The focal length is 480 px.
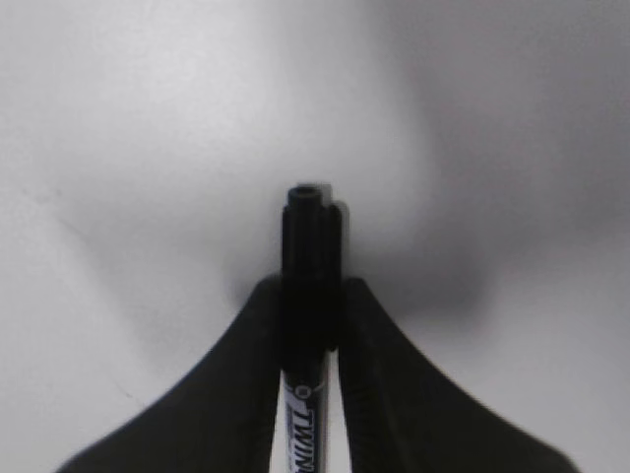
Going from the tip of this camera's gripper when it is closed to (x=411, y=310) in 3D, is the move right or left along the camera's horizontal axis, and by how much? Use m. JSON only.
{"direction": "right", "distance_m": 0.024}

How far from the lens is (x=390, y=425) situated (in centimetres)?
6.4

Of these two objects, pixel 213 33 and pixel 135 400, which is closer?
pixel 213 33

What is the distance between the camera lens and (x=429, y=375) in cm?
7.8

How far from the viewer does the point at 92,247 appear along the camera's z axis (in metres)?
0.109

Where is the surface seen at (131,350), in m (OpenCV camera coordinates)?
(-0.046, 0.033, 0.120)

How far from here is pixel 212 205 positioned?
0.106 m

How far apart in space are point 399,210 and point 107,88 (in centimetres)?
6.5

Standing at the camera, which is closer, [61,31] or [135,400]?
[61,31]

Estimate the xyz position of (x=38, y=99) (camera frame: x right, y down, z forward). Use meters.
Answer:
(-0.055, -0.024, 0.096)

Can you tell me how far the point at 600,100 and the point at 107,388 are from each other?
0.132m

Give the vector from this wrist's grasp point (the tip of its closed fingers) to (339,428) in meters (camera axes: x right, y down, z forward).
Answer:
(0.007, 0.031, 0.010)

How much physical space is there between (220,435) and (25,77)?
7.8 cm

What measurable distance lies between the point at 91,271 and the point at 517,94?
10.0 centimetres

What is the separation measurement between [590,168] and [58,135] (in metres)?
0.111

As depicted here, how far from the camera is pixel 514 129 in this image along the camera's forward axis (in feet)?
0.328

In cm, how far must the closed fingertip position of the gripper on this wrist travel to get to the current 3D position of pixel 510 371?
5.3

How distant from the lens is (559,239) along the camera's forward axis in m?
0.110

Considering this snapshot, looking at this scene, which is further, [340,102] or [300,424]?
[300,424]

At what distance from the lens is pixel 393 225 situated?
0.108 metres

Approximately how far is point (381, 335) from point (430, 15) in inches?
2.39

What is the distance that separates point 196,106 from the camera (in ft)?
0.319

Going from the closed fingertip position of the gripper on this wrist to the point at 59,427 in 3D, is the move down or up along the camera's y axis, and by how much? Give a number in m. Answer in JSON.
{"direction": "down", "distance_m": 0.030}

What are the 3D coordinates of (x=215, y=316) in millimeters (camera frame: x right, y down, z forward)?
(-25, 24, 117)

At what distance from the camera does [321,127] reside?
9.9 cm
